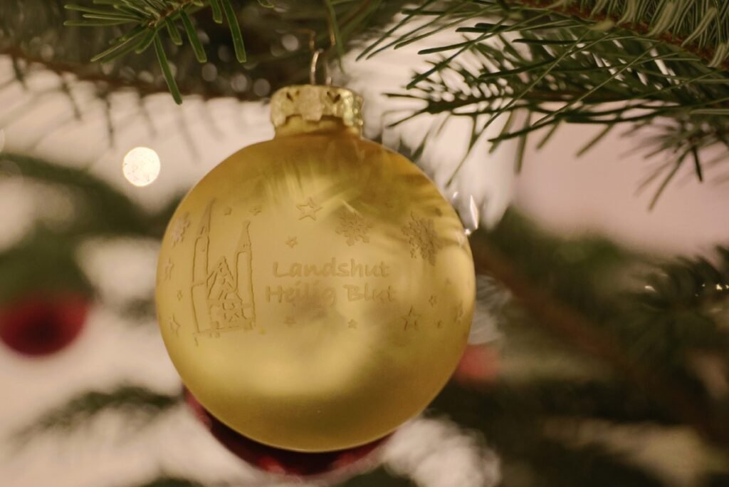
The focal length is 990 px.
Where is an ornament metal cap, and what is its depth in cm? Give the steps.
Location: (316, 104)
Opposite edges: (271, 103), (362, 105)
Apparent size = √((362 − 271)² + (105 − 103)²) = 91 px
Real size ≈ 2.3 cm
Depth = focal length × real size / apparent size = 990 × 2.3 / 91 = 25.0 cm
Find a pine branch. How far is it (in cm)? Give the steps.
Location: (99, 404)
Opposite edges: (16, 432), (181, 396)
Apparent size = √((181 − 16)² + (432 − 396)²) = 169 px
Real size ≈ 6.3 cm
Depth = focal length × real size / apparent size = 990 × 6.3 / 169 = 36.9 cm
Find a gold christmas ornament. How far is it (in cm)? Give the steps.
Location: (314, 281)
Opposite edges: (311, 450), (320, 88)
Apparent size = √((320 − 311)² + (450 − 88)²) = 362 px
Real size ≈ 8.4 cm
Depth = focal length × real size / apparent size = 990 × 8.4 / 362 = 23.0 cm
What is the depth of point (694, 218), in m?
0.45
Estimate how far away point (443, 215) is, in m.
0.24
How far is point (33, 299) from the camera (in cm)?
38.9
